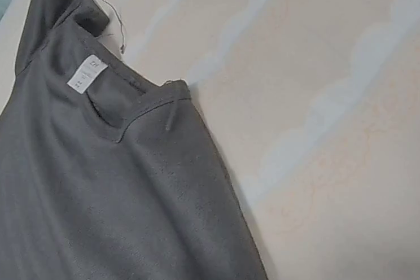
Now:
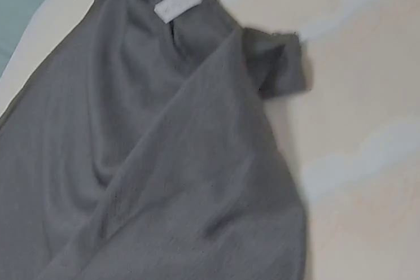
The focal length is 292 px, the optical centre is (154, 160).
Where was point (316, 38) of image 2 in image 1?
[205, 78]
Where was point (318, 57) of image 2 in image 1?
[209, 96]
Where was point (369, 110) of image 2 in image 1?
[260, 131]
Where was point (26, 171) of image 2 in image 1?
[0, 260]
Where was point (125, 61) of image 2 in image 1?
[57, 135]
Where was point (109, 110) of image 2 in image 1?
[55, 186]
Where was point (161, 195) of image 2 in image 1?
[119, 252]
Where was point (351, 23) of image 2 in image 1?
[230, 56]
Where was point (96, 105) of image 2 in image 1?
[43, 184]
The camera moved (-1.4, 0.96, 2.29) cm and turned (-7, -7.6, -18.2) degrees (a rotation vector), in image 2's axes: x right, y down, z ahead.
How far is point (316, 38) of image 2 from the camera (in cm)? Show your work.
Match in image 1: (205, 78)
Lens distortion: too large to triangulate
Estimated depth ~ 12.7 cm
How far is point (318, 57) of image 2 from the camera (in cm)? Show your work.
Match in image 1: (209, 96)
Lens distortion: too large to triangulate
Estimated depth ~ 12.3 cm
